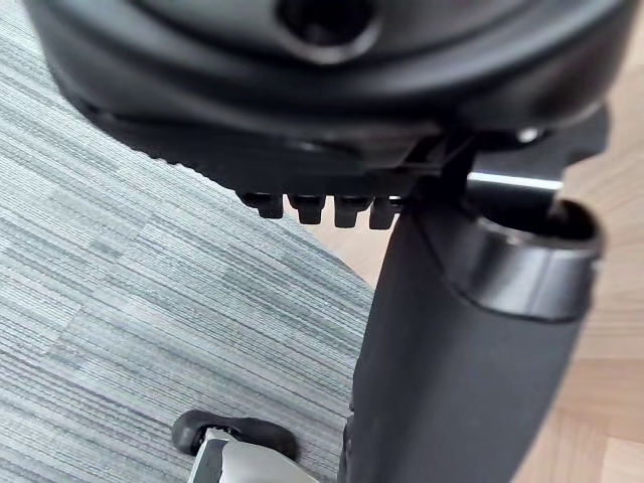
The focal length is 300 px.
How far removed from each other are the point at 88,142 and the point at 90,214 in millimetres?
136

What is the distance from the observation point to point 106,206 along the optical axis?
0.51m

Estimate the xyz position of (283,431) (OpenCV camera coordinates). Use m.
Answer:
(-0.086, 0.290, 0.500)

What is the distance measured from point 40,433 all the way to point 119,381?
0.376 ft

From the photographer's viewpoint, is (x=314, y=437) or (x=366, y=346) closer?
(x=366, y=346)

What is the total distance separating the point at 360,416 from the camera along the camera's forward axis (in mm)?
73

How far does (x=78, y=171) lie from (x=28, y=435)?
40.8cm

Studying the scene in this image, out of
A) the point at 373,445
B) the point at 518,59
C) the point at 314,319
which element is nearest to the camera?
the point at 518,59

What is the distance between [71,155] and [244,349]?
0.45m

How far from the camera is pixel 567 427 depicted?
22.20 inches

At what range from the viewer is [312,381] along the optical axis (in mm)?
535

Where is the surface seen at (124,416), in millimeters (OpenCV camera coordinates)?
(-315, 238, 448)

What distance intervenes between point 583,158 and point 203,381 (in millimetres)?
551

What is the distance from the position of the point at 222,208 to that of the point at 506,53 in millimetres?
580

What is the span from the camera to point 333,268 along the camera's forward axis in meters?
0.59

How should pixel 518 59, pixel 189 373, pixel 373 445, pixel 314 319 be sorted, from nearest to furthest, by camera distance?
pixel 518 59 → pixel 373 445 → pixel 189 373 → pixel 314 319

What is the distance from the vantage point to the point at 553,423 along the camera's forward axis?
55.8cm

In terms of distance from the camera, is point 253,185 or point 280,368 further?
point 280,368

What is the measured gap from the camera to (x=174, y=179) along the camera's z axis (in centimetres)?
55.1

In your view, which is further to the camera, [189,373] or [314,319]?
[314,319]

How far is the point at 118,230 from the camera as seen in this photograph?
50.5cm

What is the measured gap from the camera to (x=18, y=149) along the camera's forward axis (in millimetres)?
489

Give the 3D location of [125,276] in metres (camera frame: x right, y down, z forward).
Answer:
(-0.343, 0.031, 0.492)
